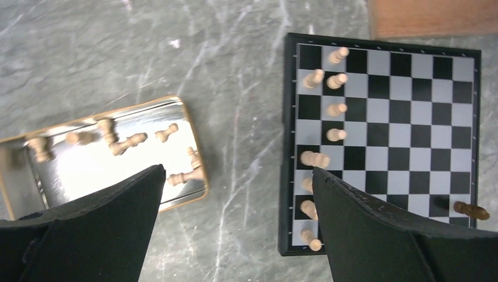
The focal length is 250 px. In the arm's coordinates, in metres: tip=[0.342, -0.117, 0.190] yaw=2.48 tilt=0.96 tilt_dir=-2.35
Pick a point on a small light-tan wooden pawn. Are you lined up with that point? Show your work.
Small light-tan wooden pawn: at (313, 243)
Spot straight below the gripper: (222, 164)
Gap right in the picture ≈ 0.102 m
Gap up in the picture ≈ -0.089 m
Picture right, in the arm's axes = (cos(yaw), sin(yaw)) = (cos(2.48), sin(2.48)) = (-0.789, 0.614)
Picture up, in the arm's axes = (-sin(yaw), cos(yaw)) = (-0.614, -0.789)
Move = gap right × picture right + gap up × picture up = 0.102 × (-0.789, 0.614) + (-0.089) × (-0.614, -0.789) = (-0.026, 0.133) m
Target = tip + move = (0.342, -0.117) + (-0.026, 0.133) = (0.316, 0.016) m
Distance to move = √((-0.026)² + 0.133²) = 0.136 m
Lined up (within 0.02 m)? 0.136 ≥ 0.02, so no
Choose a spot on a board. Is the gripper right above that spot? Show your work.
Board: at (403, 157)
Spot straight below the gripper: (222, 164)
Gap right in the picture ≈ 0.240 m
Gap up in the picture ≈ 0.011 m
Picture right, in the arm's axes = (cos(yaw), sin(yaw)) = (cos(2.48), sin(2.48)) = (-0.789, 0.614)
Picture up, in the arm's axes = (-sin(yaw), cos(yaw)) = (-0.614, -0.789)
Move = gap right × picture right + gap up × picture up = 0.240 × (-0.789, 0.614) + 0.011 × (-0.614, -0.789) = (-0.196, 0.139) m
Target = tip + move = (0.342, -0.117) + (-0.196, 0.139) = (0.146, 0.022) m
Distance to move = √((-0.196)² + 0.139²) = 0.240 m
Lined up (within 0.02 m)? 0.240 ≥ 0.02, so no
